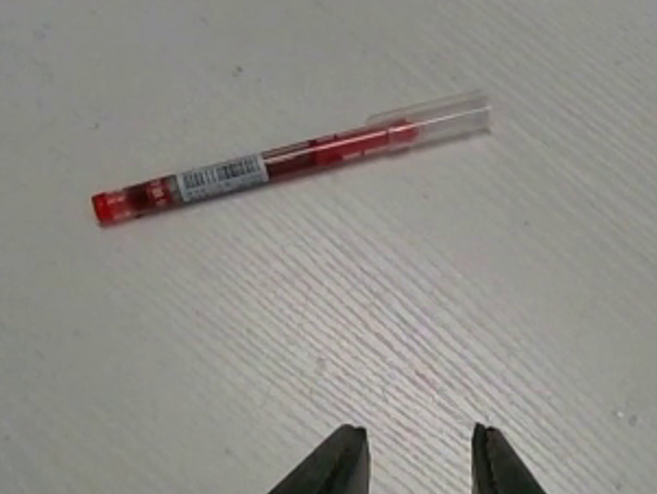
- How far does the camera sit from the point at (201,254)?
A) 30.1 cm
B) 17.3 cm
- A)
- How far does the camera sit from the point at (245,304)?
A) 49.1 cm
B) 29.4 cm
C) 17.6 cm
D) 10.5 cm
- B)
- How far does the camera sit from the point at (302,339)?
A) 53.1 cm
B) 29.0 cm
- B)
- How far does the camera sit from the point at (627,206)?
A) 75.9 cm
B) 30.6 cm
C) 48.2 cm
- B)
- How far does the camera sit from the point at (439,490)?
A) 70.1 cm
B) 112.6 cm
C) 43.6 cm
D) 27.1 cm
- D)
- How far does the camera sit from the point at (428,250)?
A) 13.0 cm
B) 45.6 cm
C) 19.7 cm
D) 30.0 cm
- D)
